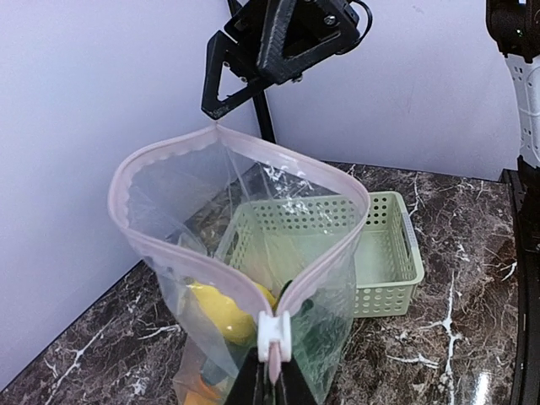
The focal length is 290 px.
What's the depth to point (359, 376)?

It's roughly 301 millimeters from the lens.

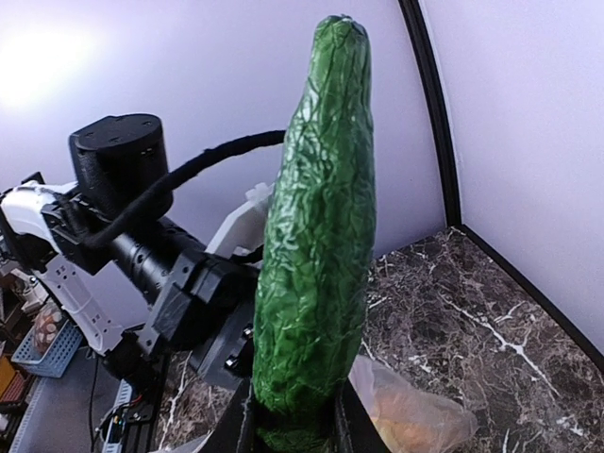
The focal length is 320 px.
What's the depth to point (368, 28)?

It's roughly 536 millimeters from the lens.

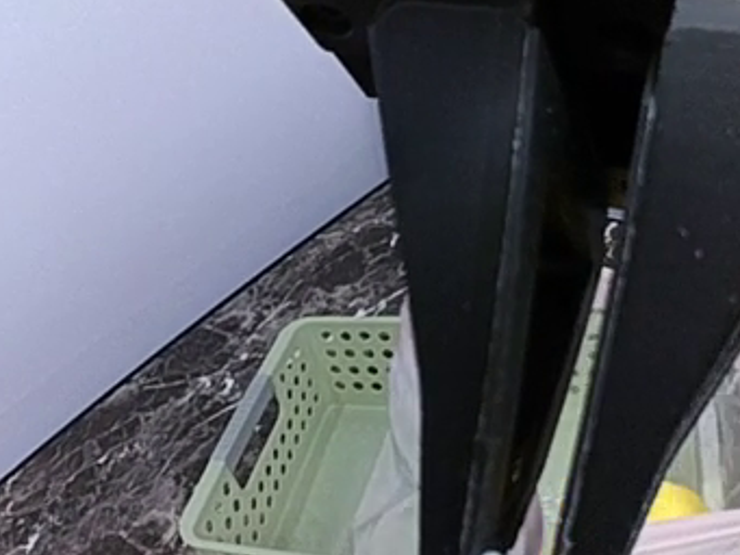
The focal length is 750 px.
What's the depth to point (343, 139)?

It's roughly 885 millimeters from the lens.

